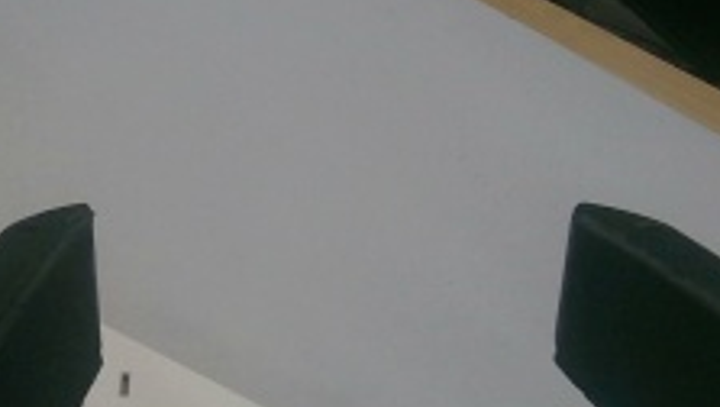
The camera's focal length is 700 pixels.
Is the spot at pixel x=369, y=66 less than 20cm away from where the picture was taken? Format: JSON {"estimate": false}
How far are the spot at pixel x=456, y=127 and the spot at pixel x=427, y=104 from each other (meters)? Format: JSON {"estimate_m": 0.022}
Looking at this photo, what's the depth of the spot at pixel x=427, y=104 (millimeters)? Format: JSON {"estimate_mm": 395}
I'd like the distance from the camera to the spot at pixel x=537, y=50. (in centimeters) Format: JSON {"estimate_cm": 47.1}
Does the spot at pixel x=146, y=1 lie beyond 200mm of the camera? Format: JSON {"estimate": true}
